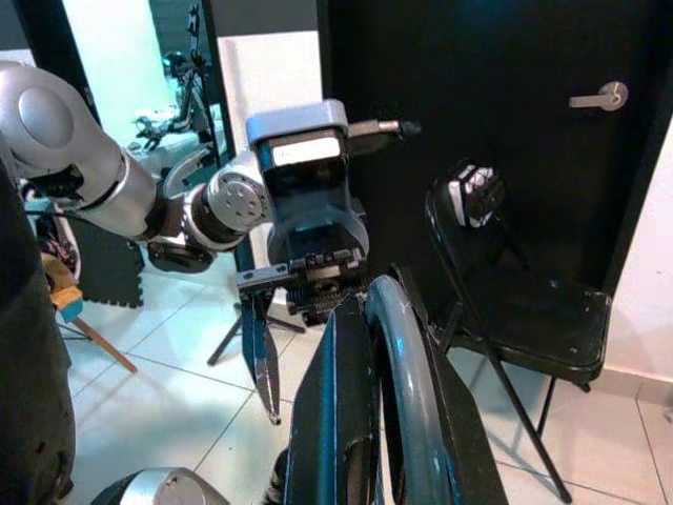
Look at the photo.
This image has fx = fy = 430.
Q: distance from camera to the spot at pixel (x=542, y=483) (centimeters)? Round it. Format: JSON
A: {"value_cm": 102}
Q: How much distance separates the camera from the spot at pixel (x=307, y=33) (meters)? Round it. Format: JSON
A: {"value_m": 1.08}
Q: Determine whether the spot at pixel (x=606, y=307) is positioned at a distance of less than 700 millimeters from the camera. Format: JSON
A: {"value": false}
